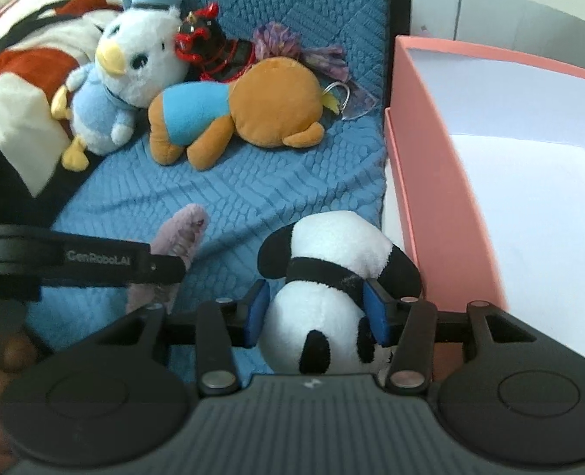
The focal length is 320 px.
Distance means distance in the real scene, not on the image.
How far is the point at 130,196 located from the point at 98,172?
0.095 metres

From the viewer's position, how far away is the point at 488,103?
30.5 cm

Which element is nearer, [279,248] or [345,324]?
[345,324]

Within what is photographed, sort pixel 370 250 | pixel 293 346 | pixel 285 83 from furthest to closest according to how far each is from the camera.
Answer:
pixel 285 83, pixel 370 250, pixel 293 346

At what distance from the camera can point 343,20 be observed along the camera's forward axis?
328mm

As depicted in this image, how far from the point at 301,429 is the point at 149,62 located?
391 mm

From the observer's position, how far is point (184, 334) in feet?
0.288

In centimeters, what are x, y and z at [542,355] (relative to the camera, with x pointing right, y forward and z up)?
(5.7, 5.4, -2.9)

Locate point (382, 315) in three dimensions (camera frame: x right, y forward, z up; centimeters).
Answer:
(2.9, 9.9, -2.5)

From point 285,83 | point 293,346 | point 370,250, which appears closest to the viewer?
point 293,346

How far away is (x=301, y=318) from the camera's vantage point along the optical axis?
0.112 metres

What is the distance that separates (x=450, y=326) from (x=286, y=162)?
281 millimetres

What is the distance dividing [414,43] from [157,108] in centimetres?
29.3

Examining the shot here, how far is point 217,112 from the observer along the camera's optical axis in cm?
33.5

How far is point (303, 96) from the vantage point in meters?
0.319

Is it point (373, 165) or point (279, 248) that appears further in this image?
point (373, 165)

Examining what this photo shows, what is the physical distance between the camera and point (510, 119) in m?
0.315

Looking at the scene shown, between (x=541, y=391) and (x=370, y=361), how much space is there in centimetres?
7.8

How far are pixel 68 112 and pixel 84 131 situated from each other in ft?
0.139

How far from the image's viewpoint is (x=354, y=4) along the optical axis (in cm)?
30.7

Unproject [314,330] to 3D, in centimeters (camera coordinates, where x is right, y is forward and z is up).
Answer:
(0.7, 10.9, -3.3)

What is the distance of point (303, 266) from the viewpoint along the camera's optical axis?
130mm

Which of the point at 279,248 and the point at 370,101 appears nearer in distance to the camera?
the point at 279,248
